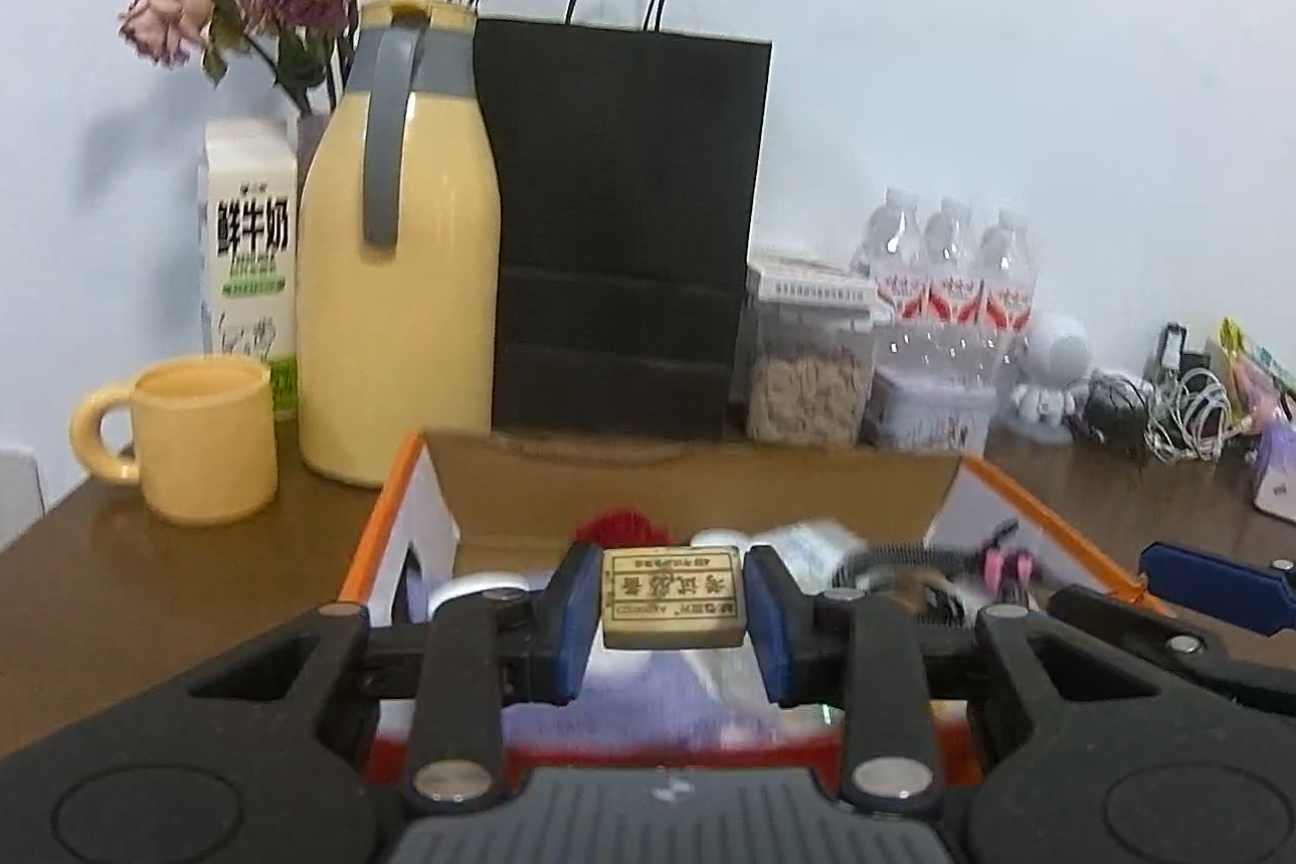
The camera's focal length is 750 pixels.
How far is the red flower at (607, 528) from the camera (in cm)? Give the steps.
True span: about 4.4 cm
Edges: (575, 530), (657, 526)
Span in the image = sqrt((657 - 575)^2 + (530 - 526)^2) = 82 px
Distance = focal length * true span / span in the image = 750 * 4.4 / 82 = 40.2 cm
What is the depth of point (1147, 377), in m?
0.788
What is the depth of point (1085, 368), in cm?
70.9
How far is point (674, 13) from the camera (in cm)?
63.4
